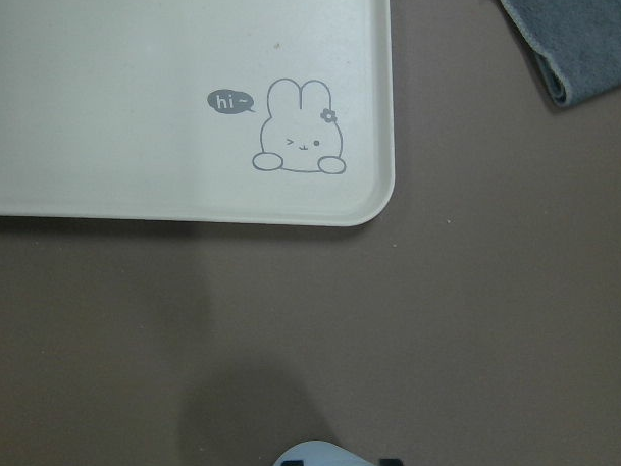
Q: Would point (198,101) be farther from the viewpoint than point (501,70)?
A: No
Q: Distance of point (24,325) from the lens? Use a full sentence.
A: The distance from the camera to point (24,325) is 256 millimeters.
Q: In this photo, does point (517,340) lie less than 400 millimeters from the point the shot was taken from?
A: Yes
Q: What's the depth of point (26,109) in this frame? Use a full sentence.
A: Seen from the camera, point (26,109) lies at a depth of 272 millimeters.
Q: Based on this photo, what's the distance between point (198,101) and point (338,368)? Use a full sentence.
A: Measured point to point, point (198,101) and point (338,368) are 185 millimeters apart.
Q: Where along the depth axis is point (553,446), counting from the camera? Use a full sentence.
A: The depth of point (553,446) is 308 millimeters.
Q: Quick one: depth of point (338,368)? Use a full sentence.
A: Relative to the camera, point (338,368) sits at a depth of 287 millimeters.
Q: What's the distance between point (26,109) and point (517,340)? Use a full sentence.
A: Going straight from point (26,109) to point (517,340) covers 335 millimeters.
